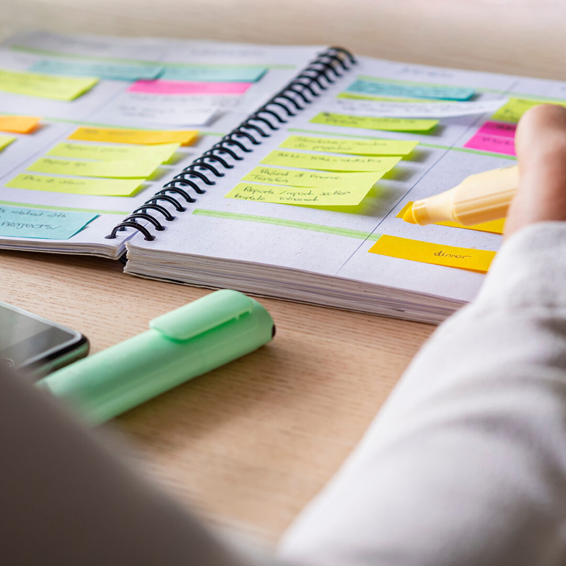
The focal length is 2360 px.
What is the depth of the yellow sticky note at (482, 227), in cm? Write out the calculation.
Edges: (401, 209), (503, 226)
Real span ≈ 3.9 cm
Apparent span = √((503 − 401)² + (226 − 209)²) = 103 px
Depth = focal length × real span / apparent span = 2360 × 3.9 / 103 = 89.4 cm
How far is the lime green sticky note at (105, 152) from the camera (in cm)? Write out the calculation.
Edges: (48, 151), (173, 154)
Real span ≈ 5.1 cm
Apparent span = √((173 − 48)² + (154 − 151)²) = 125 px
Depth = focal length × real span / apparent span = 2360 × 5.1 / 125 = 96.3 cm
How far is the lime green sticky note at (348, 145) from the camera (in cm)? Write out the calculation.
Edges: (282, 142), (413, 149)
Real span ≈ 5.3 cm
Apparent span = √((413 − 282)² + (149 − 142)²) = 131 px
Depth = focal length × real span / apparent span = 2360 × 5.3 / 131 = 95.5 cm
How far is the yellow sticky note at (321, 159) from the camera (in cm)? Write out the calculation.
Edges: (263, 158), (394, 166)
Real span ≈ 5.2 cm
Apparent span = √((394 − 263)² + (166 − 158)²) = 131 px
Depth = focal length × real span / apparent span = 2360 × 5.2 / 131 = 93.7 cm
